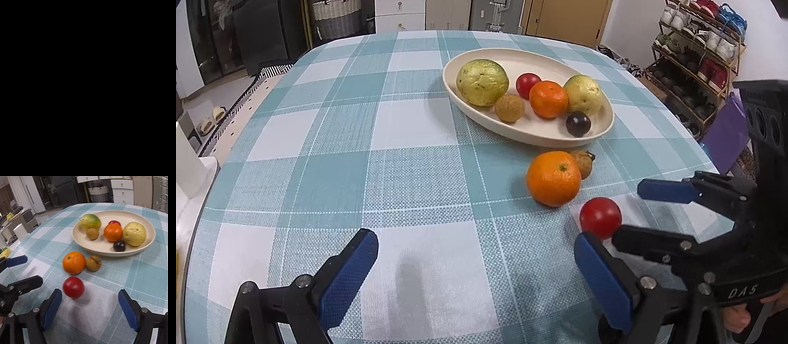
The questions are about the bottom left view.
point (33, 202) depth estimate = 102 inches
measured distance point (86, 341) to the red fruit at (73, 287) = 3 inches
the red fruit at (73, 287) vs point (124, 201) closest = The red fruit at (73, 287)
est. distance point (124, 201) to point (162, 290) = 69 inches
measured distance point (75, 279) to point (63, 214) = 17 inches
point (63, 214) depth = 18 inches
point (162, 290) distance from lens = 4 inches
